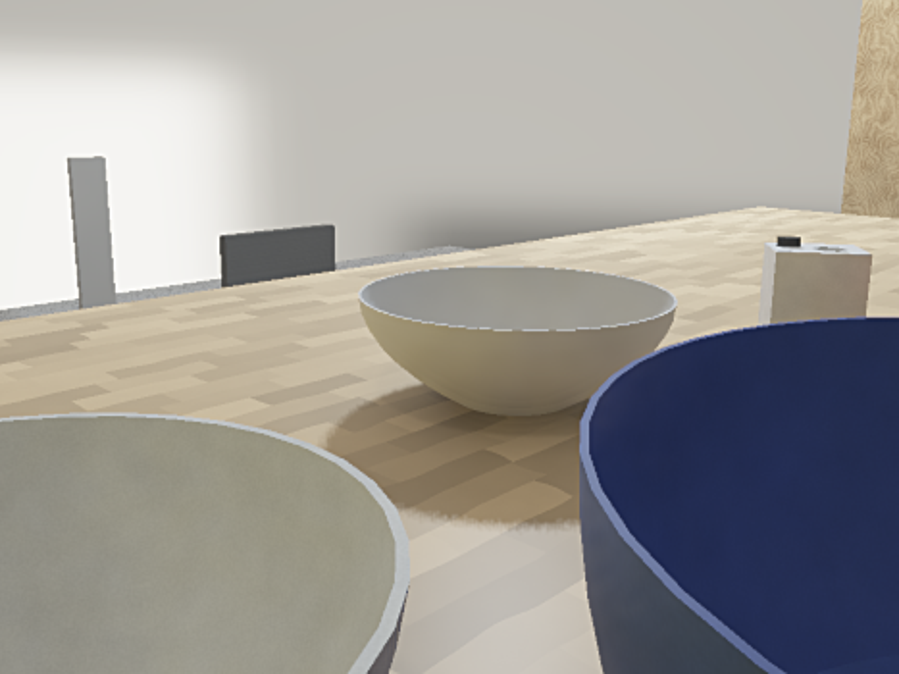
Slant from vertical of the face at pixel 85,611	43 deg
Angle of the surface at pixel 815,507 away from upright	20 deg
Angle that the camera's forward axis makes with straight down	76 deg
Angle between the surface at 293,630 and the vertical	35 deg
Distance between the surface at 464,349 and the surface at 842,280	32 cm
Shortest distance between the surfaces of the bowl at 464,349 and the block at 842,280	12 cm
